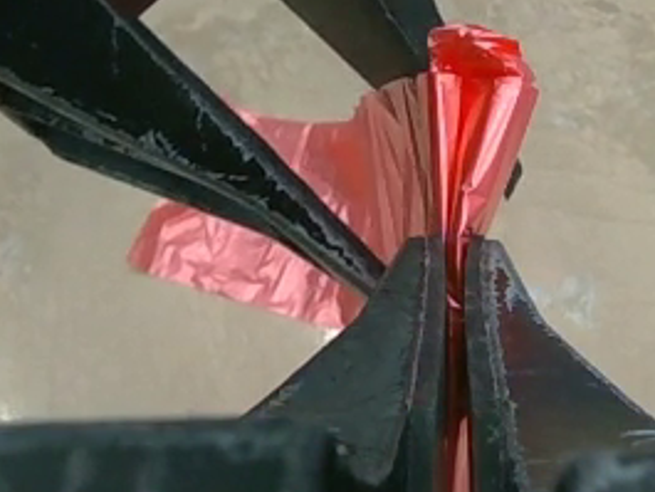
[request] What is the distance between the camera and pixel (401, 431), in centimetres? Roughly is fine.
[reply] 8 centimetres
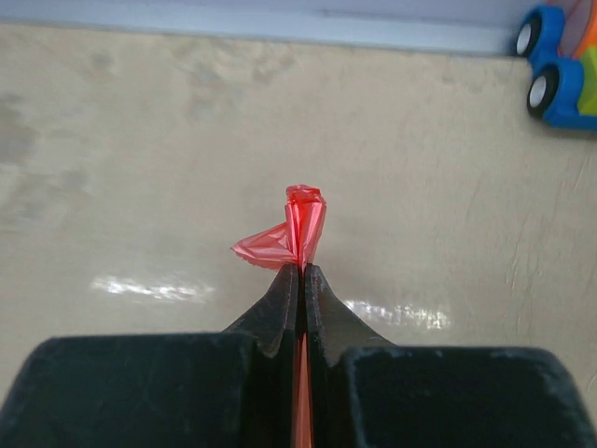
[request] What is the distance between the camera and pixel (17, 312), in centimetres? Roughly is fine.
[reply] 20 centimetres
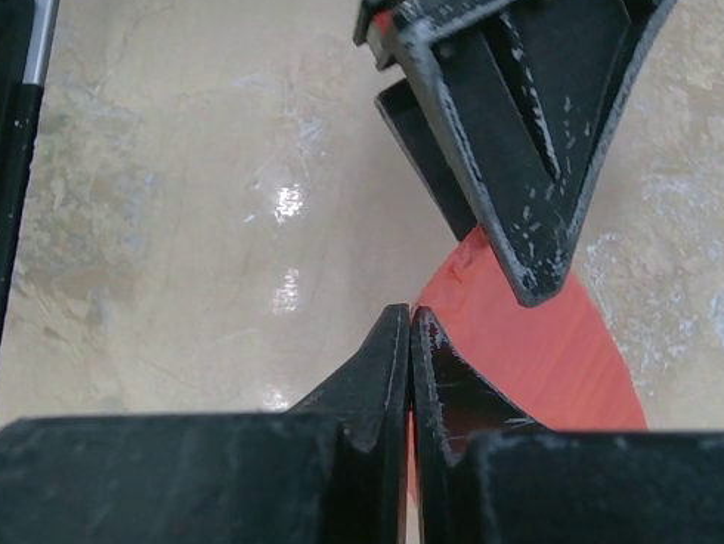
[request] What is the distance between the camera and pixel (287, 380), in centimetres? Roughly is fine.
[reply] 33 centimetres
